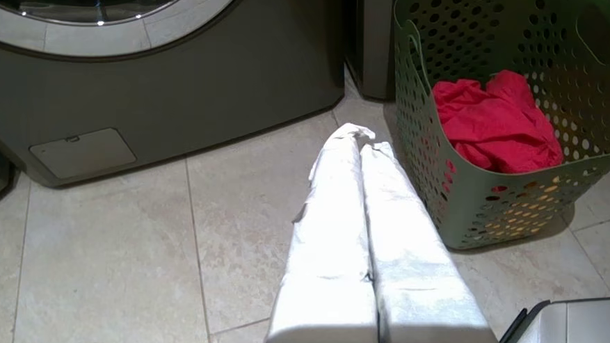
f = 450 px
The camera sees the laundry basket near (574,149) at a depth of 704 mm.
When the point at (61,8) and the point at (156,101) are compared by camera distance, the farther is the point at (156,101).
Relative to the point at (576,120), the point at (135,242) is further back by 169 mm.
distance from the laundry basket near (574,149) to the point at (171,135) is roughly 712 mm
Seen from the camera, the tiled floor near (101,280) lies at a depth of 826 mm.
